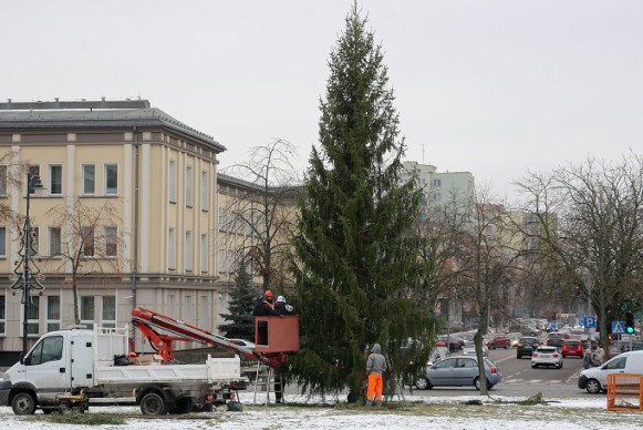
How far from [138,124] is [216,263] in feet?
48.7

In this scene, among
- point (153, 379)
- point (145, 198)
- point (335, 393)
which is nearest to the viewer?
point (153, 379)

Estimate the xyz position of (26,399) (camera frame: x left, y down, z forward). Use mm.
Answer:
(7387, 4606, 27541)

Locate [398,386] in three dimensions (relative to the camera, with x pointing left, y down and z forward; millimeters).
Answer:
(-2287, 5049, 32656)

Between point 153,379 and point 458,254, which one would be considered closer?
point 153,379

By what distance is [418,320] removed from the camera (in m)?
32.5

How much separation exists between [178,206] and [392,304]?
1350 inches

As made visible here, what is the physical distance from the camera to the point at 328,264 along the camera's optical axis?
32.1 meters

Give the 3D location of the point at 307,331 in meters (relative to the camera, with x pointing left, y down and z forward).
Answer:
(0.42, 3.40, 32.21)

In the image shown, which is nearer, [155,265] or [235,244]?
[155,265]

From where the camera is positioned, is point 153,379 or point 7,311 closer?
point 153,379

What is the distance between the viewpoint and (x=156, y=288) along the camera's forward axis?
61.5 meters

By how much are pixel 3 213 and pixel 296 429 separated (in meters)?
33.3

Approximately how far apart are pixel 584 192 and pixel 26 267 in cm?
3612

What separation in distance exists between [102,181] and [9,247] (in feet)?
21.9

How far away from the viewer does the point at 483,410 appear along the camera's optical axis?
2835 cm

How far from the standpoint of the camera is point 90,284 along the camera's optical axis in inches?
2402

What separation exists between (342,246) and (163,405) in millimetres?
8331

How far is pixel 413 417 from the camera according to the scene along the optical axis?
24868mm

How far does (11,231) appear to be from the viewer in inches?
2416

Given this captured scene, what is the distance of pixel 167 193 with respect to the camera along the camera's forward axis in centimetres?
6268

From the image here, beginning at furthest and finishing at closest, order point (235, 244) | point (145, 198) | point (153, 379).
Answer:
1. point (235, 244)
2. point (145, 198)
3. point (153, 379)

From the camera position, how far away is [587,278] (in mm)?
72484
